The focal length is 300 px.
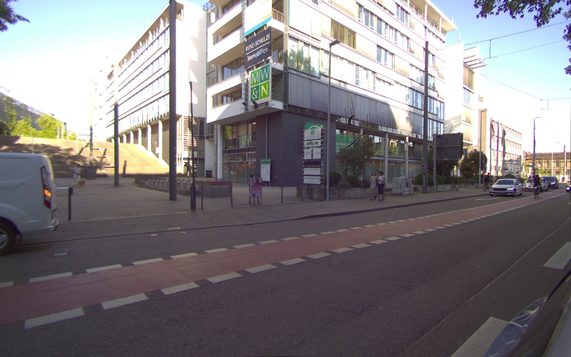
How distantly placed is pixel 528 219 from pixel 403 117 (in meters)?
29.5

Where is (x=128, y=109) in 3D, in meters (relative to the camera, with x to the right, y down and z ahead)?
(-30.57, -12.66, 59.07)

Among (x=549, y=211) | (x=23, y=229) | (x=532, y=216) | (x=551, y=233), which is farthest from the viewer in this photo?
(x=549, y=211)

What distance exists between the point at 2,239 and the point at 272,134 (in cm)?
2090

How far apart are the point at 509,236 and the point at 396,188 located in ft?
46.3

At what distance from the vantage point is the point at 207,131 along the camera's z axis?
4608cm

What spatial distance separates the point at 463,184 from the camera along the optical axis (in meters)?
35.0

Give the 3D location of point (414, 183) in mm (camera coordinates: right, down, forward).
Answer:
(10243, 620, 22788)

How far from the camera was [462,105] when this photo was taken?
50.2 m

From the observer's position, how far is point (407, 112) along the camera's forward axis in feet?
127

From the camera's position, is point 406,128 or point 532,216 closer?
point 532,216

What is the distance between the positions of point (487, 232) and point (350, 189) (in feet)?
33.9

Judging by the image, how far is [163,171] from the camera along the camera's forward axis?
4171cm

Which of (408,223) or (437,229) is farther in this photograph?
(408,223)

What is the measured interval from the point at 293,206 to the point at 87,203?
30.6 feet

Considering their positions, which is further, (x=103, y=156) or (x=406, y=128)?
(x=103, y=156)

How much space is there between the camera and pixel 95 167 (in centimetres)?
3750

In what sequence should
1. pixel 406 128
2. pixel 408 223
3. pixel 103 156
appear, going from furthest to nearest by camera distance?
1. pixel 103 156
2. pixel 406 128
3. pixel 408 223

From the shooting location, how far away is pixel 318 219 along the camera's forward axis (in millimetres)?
10985

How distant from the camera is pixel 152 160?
153 ft

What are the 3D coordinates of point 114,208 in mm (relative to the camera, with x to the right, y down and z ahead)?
(-6787, 1318, 11956)

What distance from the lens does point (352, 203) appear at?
15.8 m

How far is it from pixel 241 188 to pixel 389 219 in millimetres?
13283
